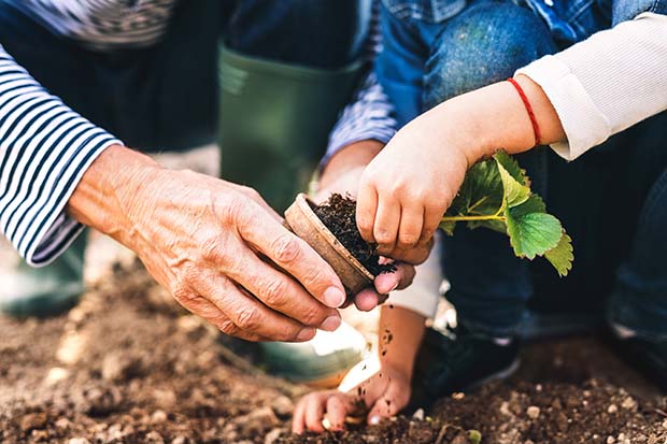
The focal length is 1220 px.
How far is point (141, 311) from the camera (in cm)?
126.6
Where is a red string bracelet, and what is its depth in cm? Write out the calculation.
Pixel: (528, 110)
Edge pixels: (511, 77), (539, 143)
Span in pixels = √((539 − 511)² + (143 − 77)²) = 72 px
True span ≈ 4.9 cm
Depth = focal length × true span / span in pixels = 1220 × 4.9 / 72 = 83.0 cm
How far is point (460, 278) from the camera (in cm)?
101.2
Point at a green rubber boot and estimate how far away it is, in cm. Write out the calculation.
Pixel: (281, 170)
Edge pixels: (268, 60), (320, 386)
Span in pixels = √((320 − 268)² + (386 − 60)²) = 330 px
True span ≈ 31.6 cm
Depth = focal length × true span / span in pixels = 1220 × 31.6 / 330 = 116.8 cm
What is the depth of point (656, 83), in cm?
83.0
